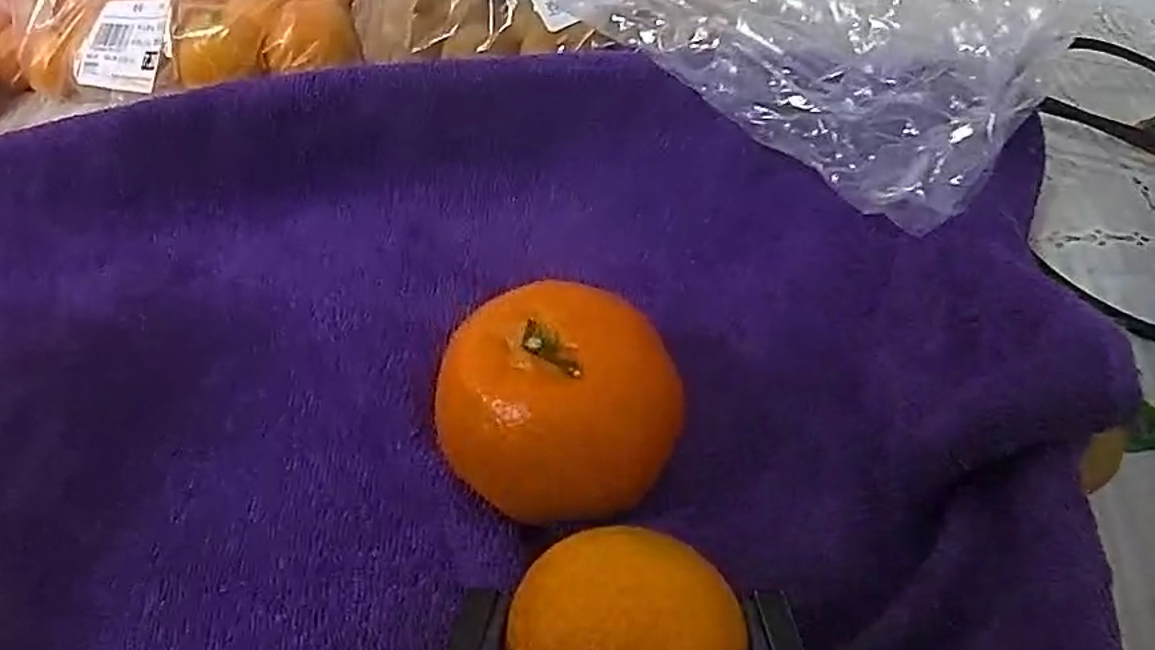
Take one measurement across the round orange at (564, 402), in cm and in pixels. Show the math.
True size: about 4.1 cm
Edges: (434, 402), (683, 402)
Size in pixels = 683 - 434 = 249 px
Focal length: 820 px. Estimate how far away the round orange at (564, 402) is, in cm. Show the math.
Depth = focal length * true size / size in pixels = 820 * 4.1 / 249 = 13.5 cm
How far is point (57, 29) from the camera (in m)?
0.261
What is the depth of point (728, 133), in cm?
18.1
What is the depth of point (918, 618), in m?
0.124
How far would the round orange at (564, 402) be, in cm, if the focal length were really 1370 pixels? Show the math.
Depth = focal length * true size / size in pixels = 1370 * 4.1 / 249 = 22.6 cm
